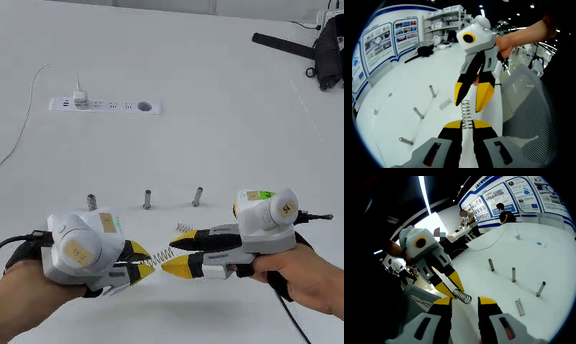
- is the camera less than 0.3 metres away from the loose spring @ (519, 306)
- Yes.
- camera to the spot at pixel (454, 230) distance pls
- 4.28 metres.
- So how far is the spot at pixel (476, 304) from the loose spring @ (519, 306)?
- 0.14 metres.
- So how far is the spot at pixel (480, 276) from the spot at pixel (493, 261)?
- 0.11 metres.
- Distance of the spot at pixel (477, 247) from camera < 0.9 metres?
- Yes.
- what depth is the spot at pixel (476, 304) at
- 0.21 metres.
